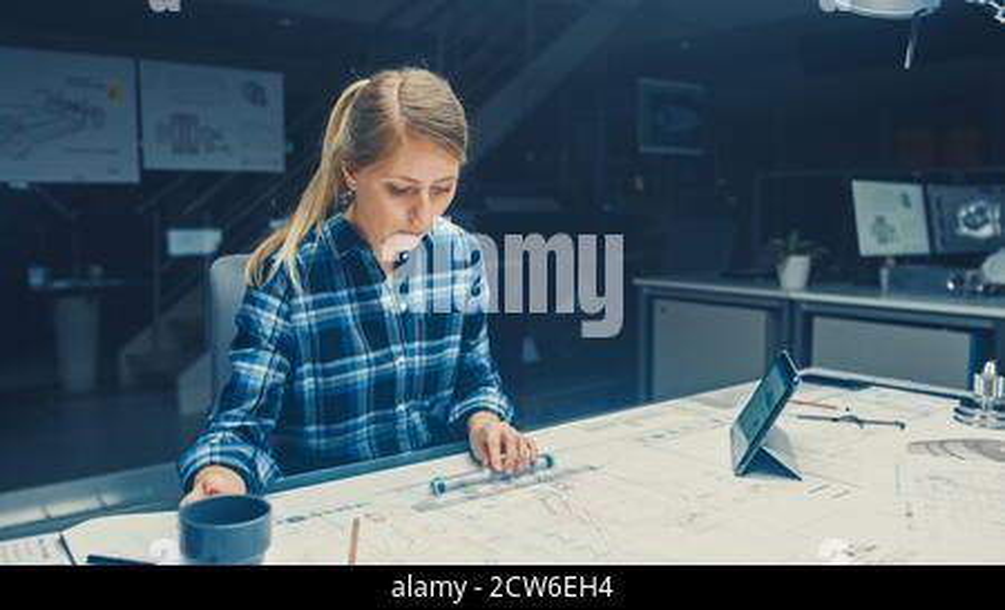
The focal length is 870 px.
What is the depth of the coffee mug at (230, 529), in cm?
84.5
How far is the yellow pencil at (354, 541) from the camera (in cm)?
95.4
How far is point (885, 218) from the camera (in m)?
3.346
